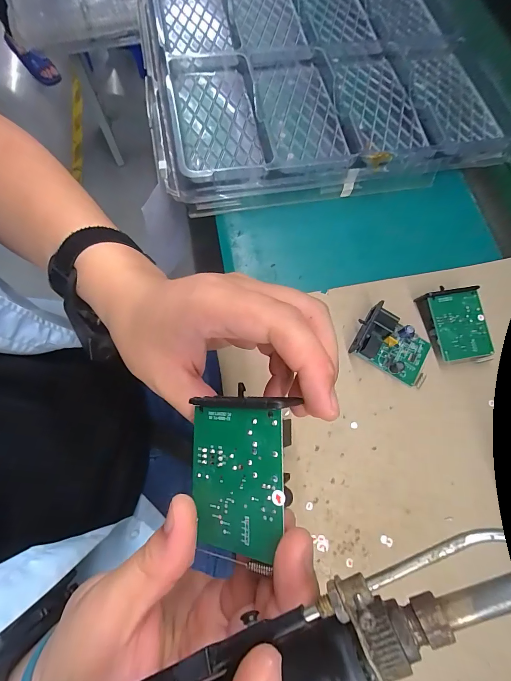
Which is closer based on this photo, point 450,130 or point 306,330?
point 306,330

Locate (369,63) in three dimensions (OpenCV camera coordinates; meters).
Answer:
(0.143, -0.348, 0.394)

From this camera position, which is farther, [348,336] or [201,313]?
[348,336]

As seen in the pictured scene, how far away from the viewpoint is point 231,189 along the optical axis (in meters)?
0.331

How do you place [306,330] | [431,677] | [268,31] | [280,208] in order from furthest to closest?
1. [268,31]
2. [280,208]
3. [431,677]
4. [306,330]

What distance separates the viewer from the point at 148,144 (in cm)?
127.7

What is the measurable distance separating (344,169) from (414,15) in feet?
1.055

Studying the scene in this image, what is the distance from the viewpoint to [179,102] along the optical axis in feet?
1.187

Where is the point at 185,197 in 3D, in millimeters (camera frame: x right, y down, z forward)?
(-73, -149, 326)

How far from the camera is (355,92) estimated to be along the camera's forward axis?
37.0 centimetres

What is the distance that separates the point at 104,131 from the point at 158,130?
1092 millimetres

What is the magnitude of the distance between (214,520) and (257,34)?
53.9cm

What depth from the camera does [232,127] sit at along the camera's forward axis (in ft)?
1.165

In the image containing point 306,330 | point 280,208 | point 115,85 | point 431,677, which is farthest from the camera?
point 115,85

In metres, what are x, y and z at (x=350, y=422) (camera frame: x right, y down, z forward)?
(0.085, 0.074, 0.287)

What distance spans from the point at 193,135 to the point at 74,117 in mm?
1640

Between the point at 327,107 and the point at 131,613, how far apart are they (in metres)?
0.458

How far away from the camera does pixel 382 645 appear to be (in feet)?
0.324

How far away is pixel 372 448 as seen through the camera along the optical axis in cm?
28.2

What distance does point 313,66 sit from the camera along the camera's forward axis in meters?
0.379

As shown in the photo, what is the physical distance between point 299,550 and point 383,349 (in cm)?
22.2

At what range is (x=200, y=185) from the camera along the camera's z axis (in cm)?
32.6

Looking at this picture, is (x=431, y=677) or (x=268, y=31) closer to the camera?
(x=431, y=677)
